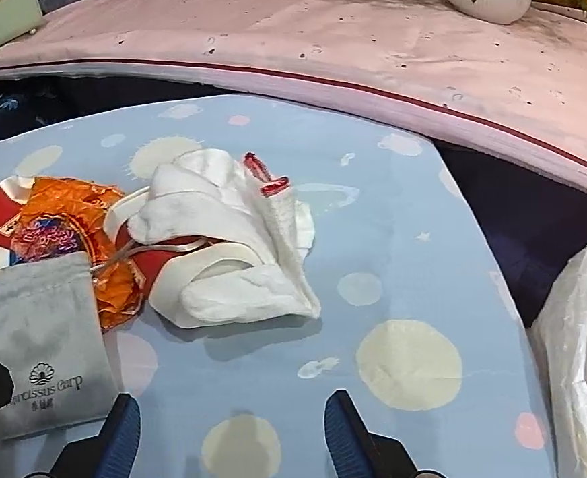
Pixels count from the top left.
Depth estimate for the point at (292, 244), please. roughly 19.9 centimetres
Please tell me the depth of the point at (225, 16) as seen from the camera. roughly 54.5 centimetres
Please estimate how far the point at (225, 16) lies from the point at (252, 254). roughly 49.0 centimetres
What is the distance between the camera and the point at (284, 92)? roughly 38.9 centimetres
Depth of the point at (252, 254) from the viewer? roughly 19.4 centimetres
